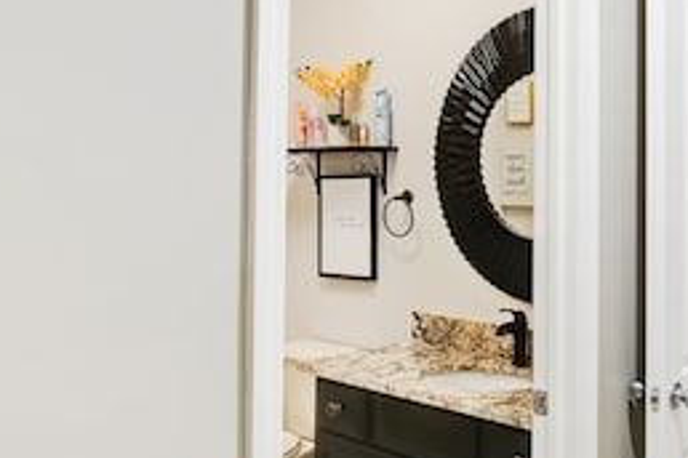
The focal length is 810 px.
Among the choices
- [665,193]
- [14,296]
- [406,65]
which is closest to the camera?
[14,296]

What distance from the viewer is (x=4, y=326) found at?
0.92 m

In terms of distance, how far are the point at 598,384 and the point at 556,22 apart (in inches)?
30.0

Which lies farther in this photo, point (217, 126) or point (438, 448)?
point (438, 448)

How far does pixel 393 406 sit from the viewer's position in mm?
2475

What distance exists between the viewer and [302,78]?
3339 mm

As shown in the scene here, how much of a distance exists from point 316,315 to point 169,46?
2.59 meters

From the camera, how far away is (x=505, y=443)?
216 centimetres

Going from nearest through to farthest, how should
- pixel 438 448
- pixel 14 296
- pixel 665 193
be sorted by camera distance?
pixel 14 296 < pixel 665 193 < pixel 438 448

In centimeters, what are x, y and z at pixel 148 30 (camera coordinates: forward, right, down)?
(99, -22, -23)

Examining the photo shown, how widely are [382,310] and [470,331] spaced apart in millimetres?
465

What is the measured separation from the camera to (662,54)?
1.56 m

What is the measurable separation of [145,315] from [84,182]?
0.17 metres

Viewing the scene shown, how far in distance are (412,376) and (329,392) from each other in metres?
0.28

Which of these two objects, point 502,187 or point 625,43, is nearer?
point 625,43

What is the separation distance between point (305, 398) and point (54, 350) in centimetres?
255

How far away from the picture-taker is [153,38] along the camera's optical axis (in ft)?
3.25

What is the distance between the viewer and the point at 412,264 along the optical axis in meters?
3.05

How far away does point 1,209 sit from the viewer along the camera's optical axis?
909mm

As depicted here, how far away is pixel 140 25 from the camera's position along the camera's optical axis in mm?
979

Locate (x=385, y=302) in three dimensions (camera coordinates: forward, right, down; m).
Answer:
(3.18, 0.18, 0.28)

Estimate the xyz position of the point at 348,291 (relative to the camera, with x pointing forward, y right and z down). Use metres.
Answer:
(3.35, 0.04, 0.25)

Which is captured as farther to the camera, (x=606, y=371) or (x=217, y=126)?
(x=606, y=371)
